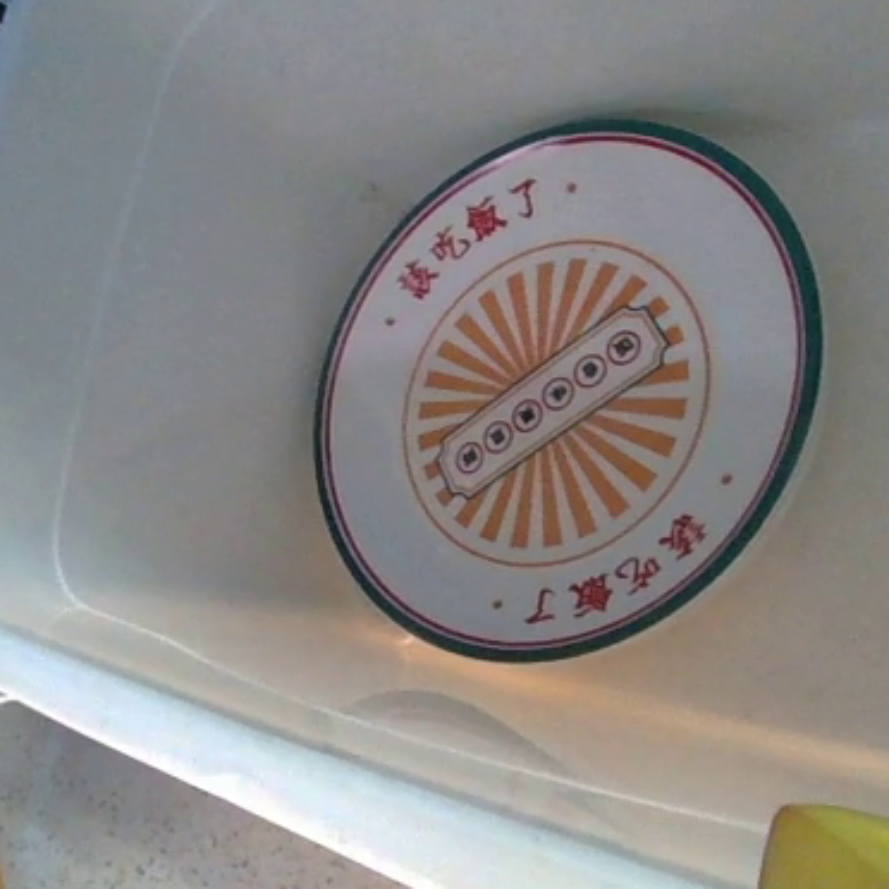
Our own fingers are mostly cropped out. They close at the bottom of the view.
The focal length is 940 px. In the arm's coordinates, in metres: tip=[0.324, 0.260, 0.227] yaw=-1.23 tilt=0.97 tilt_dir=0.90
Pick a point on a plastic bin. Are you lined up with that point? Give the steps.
Plastic bin: pixel (146, 285)
Going straight down, the gripper lands at: (547, 845)
Gap right in the picture ~ -0.165 m
Gap up in the picture ~ 0.172 m
Picture right, in the arm's axes = (cos(yaw), sin(yaw)) = (cos(-1.23), sin(-1.23)) = (0.334, -0.942)
Picture up, in the arm's axes = (-sin(yaw), cos(yaw)) = (0.942, 0.334)
Move = gap right * picture right + gap up * picture up = -0.165 * (0.334, -0.942) + 0.172 * (0.942, 0.334) = (0.107, 0.213) m
New position = tip + move = (0.324, 0.260) + (0.107, 0.213) = (0.431, 0.473) m
Length of the move = sqrt(0.107**2 + 0.213**2) = 0.238 m
Lined up (within 0.02 m)? 0.238 >= 0.02, so no
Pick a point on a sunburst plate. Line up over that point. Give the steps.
Sunburst plate: pixel (572, 393)
Going straight down, the gripper lands at: (547, 845)
Gap right in the picture ~ -0.059 m (measured in the arm's xy plane; from this camera angle, the point appears right of the landing spot)
Gap up in the picture ~ 0.135 m
Picture right, in the arm's axes = (cos(yaw), sin(yaw)) = (cos(-1.23), sin(-1.23)) = (0.334, -0.942)
Picture up, in the arm's axes = (-sin(yaw), cos(yaw)) = (0.942, 0.334)
Move = gap right * picture right + gap up * picture up = -0.059 * (0.334, -0.942) + 0.135 * (0.942, 0.334) = (0.107, 0.101) m
New position = tip + move = (0.324, 0.260) + (0.107, 0.101) = (0.431, 0.361) m
Length of the move = sqrt(0.107**2 + 0.101**2) = 0.147 m
Lined up to begin with (within 0.02 m)? 0.147 >= 0.02, so no
